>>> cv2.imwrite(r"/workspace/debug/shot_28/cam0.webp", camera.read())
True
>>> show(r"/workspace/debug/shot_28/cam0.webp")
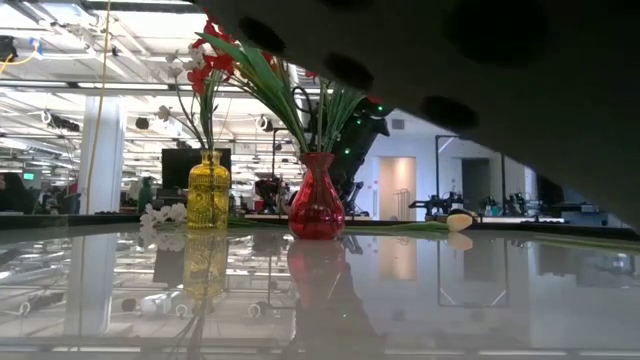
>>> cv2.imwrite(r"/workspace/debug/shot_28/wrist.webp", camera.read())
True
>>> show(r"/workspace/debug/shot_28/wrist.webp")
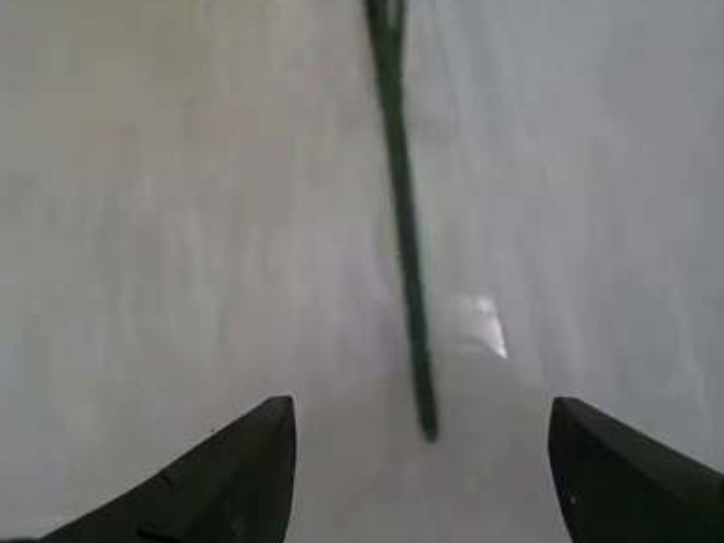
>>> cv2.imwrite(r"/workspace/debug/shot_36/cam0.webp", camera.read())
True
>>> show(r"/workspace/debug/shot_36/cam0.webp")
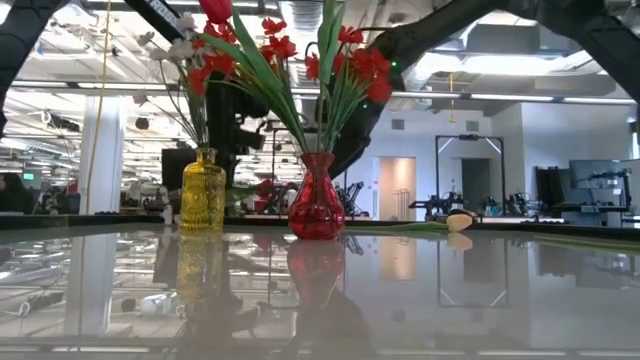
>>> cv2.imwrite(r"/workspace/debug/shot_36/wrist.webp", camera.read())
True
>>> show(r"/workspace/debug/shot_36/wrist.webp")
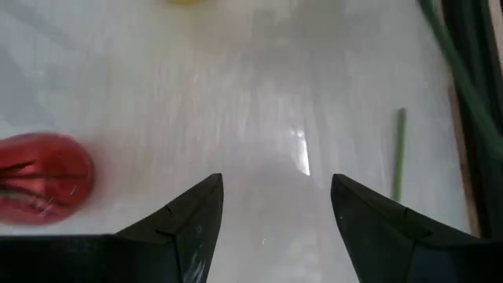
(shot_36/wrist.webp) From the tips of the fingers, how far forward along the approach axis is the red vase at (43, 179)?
49 millimetres

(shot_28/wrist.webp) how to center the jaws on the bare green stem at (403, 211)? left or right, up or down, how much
2 millimetres to the left, 30 millimetres up

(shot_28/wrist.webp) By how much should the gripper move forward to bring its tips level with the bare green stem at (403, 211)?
51 millimetres

